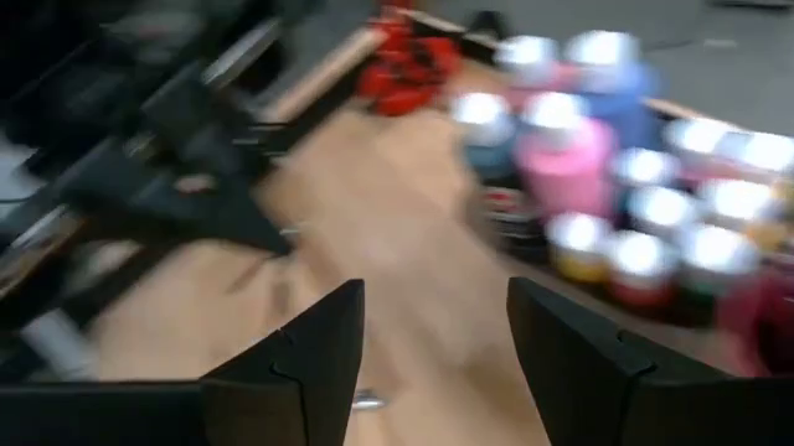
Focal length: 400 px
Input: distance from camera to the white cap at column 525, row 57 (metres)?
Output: The distance between the lens and the white cap at column 525, row 57 is 0.264 metres.
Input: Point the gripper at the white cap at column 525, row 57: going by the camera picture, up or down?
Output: For the fingers to point right at the white cap at column 525, row 57, the wrist-cam view says move up.
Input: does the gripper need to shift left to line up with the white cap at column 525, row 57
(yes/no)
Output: no
